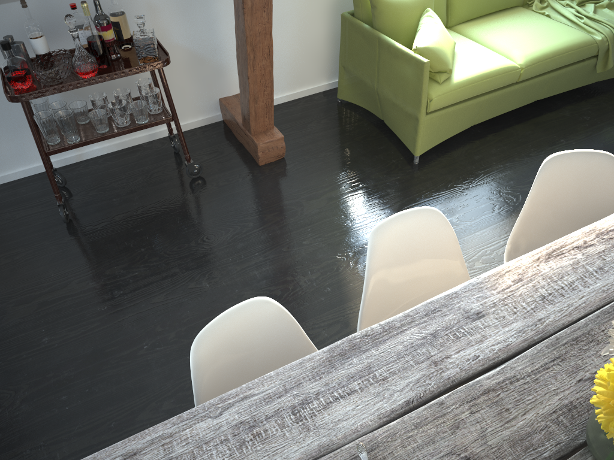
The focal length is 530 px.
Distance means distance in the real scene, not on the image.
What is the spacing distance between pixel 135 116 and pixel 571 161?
6.70 ft

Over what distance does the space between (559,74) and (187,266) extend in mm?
2521

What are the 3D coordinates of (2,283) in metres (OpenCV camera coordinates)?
(-1.44, 0.25, 2.52)

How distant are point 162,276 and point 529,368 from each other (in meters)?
1.78

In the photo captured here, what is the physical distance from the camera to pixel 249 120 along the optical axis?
10.0ft

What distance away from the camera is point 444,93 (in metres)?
2.89

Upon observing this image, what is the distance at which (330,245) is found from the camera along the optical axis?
2.62m

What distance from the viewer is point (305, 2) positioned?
334cm

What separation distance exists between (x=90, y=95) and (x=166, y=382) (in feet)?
5.22

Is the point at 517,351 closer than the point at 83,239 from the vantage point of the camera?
Yes

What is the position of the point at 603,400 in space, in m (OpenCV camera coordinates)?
(0.48, 0.27, 0.85)

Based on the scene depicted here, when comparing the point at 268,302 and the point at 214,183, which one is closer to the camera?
the point at 268,302

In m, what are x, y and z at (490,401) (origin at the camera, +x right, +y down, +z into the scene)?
(0.39, 0.36, 1.13)

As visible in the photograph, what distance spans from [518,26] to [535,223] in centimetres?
207

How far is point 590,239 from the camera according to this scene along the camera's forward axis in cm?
147

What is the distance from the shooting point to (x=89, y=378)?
212 centimetres

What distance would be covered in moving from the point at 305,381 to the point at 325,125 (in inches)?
98.1

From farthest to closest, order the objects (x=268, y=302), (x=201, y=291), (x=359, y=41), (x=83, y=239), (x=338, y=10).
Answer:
(x=338, y=10), (x=359, y=41), (x=83, y=239), (x=201, y=291), (x=268, y=302)

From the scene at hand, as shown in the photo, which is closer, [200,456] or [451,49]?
[200,456]

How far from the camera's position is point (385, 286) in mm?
1615

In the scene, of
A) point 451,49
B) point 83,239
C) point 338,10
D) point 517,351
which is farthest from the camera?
point 338,10

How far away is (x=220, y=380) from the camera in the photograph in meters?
1.32

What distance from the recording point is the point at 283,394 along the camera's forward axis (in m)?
1.16
